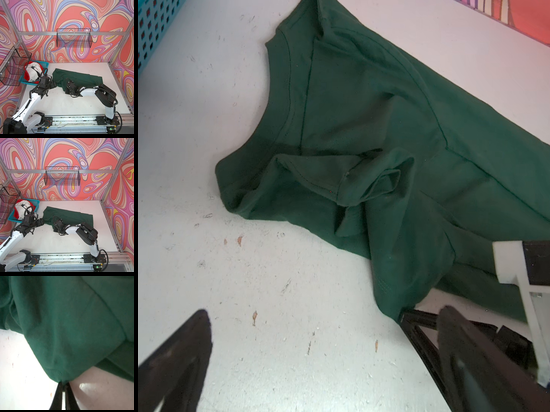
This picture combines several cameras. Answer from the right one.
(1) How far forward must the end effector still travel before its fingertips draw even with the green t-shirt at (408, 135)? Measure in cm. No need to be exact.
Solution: Around 24cm
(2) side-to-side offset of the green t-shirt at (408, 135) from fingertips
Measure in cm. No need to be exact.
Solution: 11cm to the right
